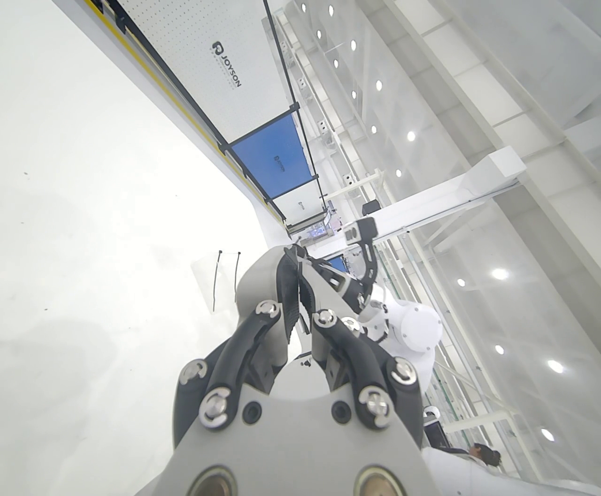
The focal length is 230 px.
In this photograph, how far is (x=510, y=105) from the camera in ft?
8.357

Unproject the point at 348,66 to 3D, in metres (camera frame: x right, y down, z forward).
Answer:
(1.136, -4.400, 4.696)

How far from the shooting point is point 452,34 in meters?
2.919

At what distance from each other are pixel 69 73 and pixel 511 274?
4.446 meters

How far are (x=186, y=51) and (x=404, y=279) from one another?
524.7 cm

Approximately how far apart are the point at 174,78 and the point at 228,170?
97.3 cm

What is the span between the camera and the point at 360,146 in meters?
5.139

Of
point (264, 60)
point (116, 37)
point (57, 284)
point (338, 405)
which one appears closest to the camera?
point (338, 405)

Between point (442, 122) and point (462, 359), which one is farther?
point (462, 359)

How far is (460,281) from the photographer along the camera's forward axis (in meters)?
4.029

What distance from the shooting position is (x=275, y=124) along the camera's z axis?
2480 mm

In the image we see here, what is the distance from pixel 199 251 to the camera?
37.2 cm

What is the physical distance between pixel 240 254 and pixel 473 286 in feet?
15.264

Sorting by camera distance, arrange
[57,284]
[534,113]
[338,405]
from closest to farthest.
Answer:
[338,405]
[57,284]
[534,113]

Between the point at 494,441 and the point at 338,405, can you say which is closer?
the point at 338,405

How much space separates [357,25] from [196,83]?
4.302 meters

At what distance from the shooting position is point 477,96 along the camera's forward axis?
2670 mm

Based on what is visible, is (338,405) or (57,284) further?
(57,284)

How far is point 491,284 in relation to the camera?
340.8 cm

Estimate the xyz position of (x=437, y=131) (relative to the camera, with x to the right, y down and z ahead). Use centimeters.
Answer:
(226.8, -212.2, 338.0)

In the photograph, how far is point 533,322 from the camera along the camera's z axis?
289.2cm

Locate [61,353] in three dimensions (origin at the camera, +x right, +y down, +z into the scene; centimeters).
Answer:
(-17.6, 6.8, 15.2)

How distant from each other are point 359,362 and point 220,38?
2.565m
